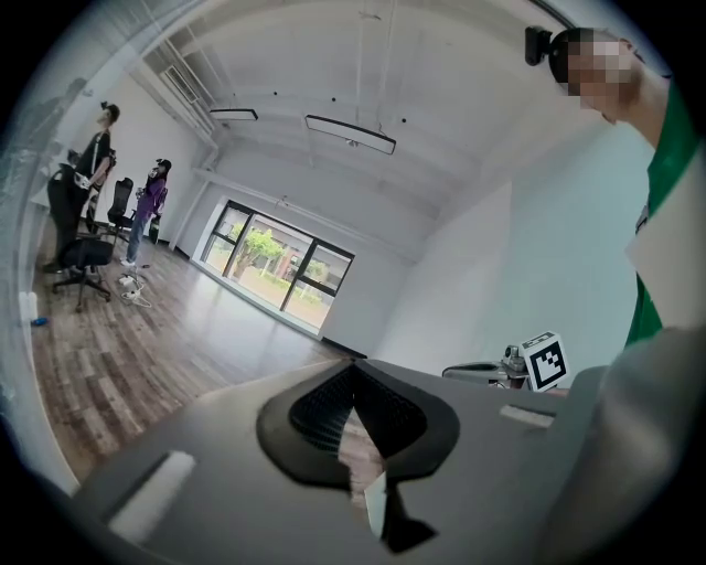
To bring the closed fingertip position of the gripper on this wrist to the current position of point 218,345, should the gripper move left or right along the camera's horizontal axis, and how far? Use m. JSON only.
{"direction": "left", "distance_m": 1.569}

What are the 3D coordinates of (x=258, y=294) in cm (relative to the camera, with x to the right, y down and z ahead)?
(-230.3, 37.2, 372.8)

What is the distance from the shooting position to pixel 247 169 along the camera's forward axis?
3408 millimetres

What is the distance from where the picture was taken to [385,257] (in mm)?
3405

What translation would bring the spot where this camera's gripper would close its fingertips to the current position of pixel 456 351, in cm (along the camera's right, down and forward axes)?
(75.2, 48.6, 95.5)

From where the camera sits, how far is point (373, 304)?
3.296 m

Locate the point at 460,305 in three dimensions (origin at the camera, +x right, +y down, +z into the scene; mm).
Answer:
(924, 227, 1288)

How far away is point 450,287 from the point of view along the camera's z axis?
1583 millimetres

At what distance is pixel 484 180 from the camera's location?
1666 millimetres

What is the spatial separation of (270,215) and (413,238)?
3243mm

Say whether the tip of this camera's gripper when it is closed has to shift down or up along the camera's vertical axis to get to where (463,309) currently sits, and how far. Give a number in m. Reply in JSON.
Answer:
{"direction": "down", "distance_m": 0.200}

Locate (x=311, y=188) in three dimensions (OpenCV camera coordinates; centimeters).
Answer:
(-92.8, -201.5, 337.8)

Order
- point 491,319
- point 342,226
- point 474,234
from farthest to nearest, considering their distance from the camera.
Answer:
point 342,226
point 474,234
point 491,319

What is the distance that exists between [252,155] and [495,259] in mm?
5507

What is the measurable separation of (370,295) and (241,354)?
2.423 m

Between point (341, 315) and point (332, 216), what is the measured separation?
1924 mm

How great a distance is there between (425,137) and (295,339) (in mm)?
4023

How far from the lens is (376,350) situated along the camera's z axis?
9.696 feet

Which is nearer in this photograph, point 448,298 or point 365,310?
point 448,298

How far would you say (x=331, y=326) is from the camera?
3282mm

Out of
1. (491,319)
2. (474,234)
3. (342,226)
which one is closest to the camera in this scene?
(491,319)

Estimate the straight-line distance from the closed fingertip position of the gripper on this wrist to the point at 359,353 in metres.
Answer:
3.405

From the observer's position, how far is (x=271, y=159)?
3434 millimetres

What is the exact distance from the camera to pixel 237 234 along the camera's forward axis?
12.486 ft

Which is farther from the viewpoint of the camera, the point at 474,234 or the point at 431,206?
the point at 431,206

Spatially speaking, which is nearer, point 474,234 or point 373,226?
point 474,234

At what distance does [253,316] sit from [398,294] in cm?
287.6
